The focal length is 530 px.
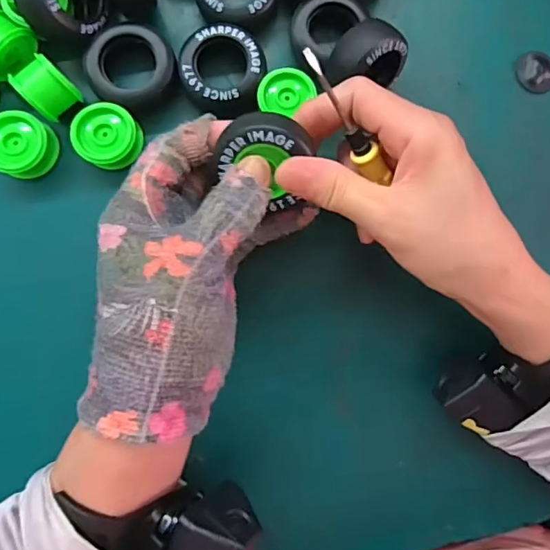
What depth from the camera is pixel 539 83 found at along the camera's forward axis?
1.028ft

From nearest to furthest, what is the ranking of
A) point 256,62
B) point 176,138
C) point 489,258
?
point 489,258 < point 176,138 < point 256,62

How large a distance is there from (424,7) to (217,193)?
7.88 inches

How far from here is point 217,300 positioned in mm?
234

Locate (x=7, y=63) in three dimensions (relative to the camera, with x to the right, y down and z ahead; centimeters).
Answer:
(-14.4, -11.8, 29.1)

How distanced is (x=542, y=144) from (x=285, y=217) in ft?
0.601

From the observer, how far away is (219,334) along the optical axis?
0.805 feet

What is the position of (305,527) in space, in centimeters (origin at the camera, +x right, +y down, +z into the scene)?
(2.0, 13.9, 32.4)

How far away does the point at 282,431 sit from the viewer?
32.7 centimetres

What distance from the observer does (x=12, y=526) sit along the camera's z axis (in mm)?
245

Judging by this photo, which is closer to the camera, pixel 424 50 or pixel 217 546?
pixel 217 546

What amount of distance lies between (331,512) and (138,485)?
129 mm

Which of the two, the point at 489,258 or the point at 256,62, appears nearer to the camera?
the point at 489,258

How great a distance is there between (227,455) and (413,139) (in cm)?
20.6

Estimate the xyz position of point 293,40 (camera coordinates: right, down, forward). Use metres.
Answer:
(0.011, -0.142, 0.299)

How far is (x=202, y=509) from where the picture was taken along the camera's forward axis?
0.250m

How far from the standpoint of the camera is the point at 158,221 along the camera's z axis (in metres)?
0.246

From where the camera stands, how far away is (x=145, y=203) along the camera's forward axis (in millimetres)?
247

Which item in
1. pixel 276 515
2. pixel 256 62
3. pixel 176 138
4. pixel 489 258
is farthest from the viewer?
pixel 276 515

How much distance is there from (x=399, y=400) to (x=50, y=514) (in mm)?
185

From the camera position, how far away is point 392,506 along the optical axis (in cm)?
32.3

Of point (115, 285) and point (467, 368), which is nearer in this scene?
point (115, 285)

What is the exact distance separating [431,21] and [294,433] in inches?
10.72
